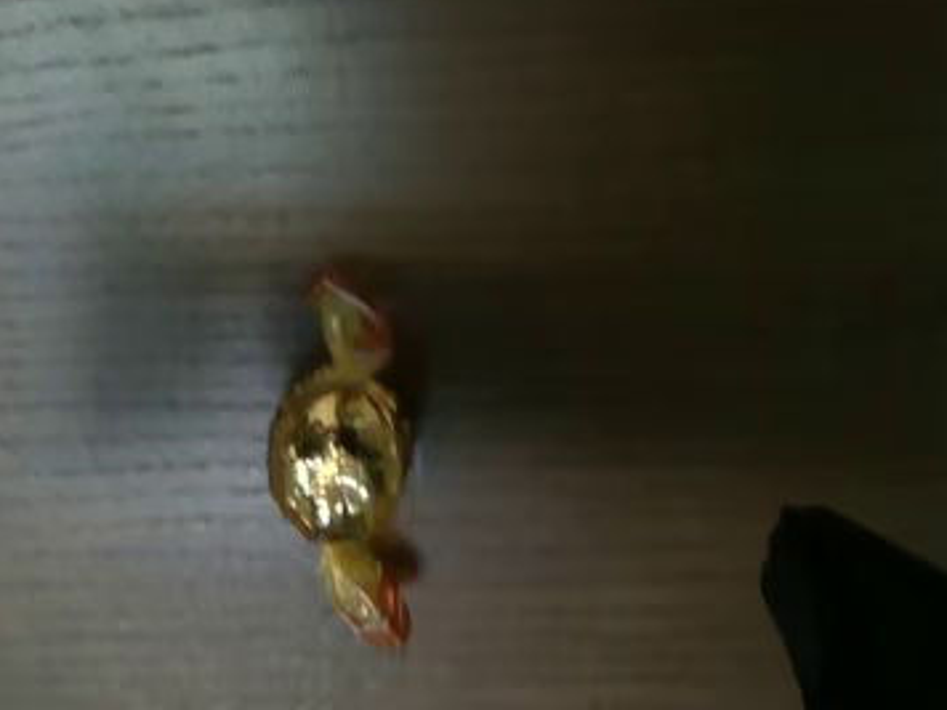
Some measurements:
the gold-wrapped candy fingertip range: 22 millimeters
